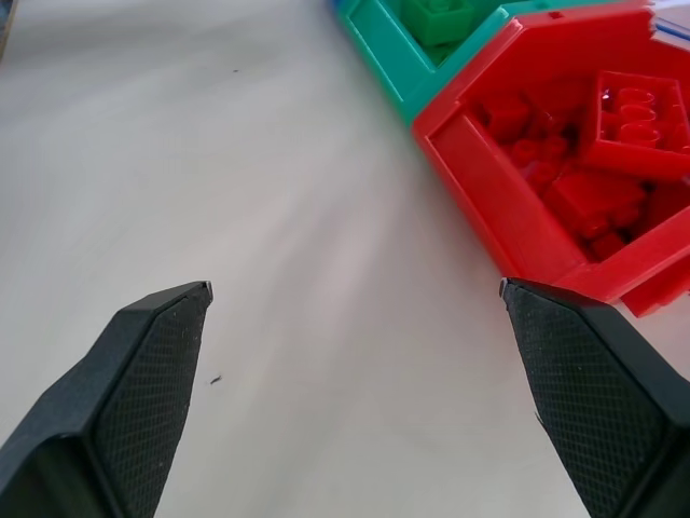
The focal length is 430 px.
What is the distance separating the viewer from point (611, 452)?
0.211 ft

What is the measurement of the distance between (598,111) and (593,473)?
158 mm

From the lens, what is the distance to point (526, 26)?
0.589ft

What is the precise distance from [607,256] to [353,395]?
11.3cm

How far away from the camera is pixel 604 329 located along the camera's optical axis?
7.0cm

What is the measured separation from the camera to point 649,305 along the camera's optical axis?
0.153 meters

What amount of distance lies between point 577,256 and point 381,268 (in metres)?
0.079

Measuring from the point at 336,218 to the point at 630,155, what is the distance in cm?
12.6

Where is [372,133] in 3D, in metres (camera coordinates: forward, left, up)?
(0.250, -0.019, 0.073)

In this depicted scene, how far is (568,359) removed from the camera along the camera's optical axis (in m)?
0.076

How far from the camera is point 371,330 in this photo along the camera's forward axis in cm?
17.6

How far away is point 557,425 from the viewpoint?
3.09 inches

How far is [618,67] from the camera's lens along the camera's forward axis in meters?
0.215

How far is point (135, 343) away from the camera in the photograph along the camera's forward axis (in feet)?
0.217

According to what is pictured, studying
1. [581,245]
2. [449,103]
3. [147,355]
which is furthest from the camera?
[449,103]

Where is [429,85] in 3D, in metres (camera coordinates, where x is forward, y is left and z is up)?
(0.211, -0.045, 0.086)

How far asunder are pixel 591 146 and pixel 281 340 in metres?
0.146

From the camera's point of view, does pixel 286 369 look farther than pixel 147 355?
Yes

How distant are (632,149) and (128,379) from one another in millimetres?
187

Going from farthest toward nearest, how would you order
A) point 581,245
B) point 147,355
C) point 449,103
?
point 449,103 → point 581,245 → point 147,355

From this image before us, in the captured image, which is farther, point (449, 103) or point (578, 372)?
point (449, 103)

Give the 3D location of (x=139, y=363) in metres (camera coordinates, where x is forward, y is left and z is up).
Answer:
(0.065, 0.031, -0.016)

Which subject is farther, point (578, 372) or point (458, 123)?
point (458, 123)
